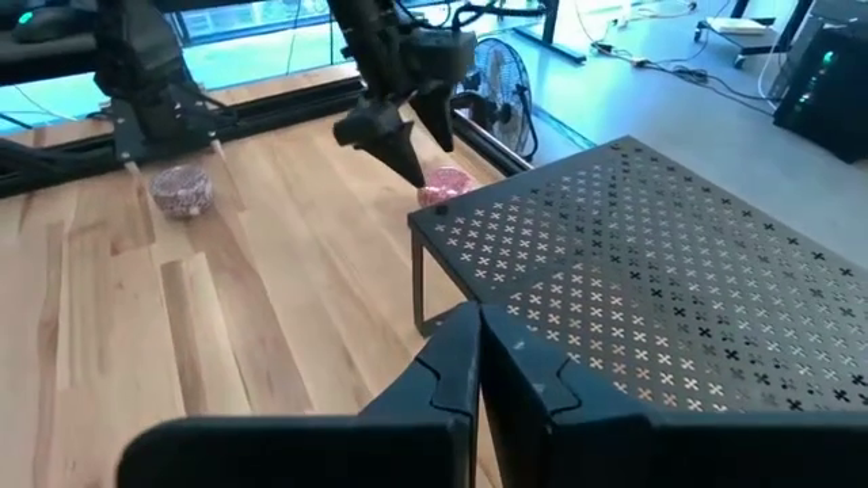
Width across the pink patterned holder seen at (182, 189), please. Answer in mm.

62

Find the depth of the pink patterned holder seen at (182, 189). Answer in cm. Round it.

49

